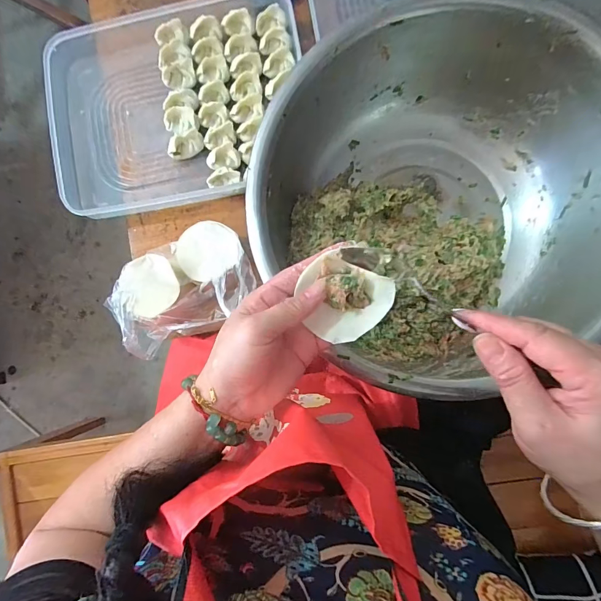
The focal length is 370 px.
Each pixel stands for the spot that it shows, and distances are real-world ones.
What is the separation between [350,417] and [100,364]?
35.63 inches

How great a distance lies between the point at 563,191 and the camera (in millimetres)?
462

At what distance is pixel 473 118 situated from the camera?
49.4 centimetres

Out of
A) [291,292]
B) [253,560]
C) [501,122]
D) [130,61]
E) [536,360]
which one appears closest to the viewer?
[253,560]

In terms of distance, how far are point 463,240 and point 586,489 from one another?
30.2 cm

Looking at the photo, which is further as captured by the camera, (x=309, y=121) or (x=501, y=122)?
(x=501, y=122)

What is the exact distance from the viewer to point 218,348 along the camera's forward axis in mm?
265

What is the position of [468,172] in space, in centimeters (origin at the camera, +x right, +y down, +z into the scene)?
(21.4, -16.0, 51.2)

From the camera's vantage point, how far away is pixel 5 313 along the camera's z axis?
105.1 centimetres

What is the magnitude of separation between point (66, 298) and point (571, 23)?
1.152 meters

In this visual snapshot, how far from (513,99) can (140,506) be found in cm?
55.1

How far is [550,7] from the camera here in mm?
389

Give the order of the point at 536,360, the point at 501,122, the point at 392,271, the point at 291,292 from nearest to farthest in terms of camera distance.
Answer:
the point at 536,360, the point at 392,271, the point at 291,292, the point at 501,122

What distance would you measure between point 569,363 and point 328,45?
353mm

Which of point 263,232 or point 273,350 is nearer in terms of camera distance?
point 273,350

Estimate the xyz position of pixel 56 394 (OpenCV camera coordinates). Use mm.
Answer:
(-709, 277, 993)

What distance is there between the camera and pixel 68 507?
0.287 m

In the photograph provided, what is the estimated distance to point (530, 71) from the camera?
435 mm

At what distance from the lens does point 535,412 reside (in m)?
0.215

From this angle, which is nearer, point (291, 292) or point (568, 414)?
point (568, 414)

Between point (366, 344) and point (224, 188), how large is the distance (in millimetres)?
275

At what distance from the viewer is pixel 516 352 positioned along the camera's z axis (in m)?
0.225

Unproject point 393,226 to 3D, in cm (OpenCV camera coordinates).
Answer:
(10.8, -8.4, 45.9)
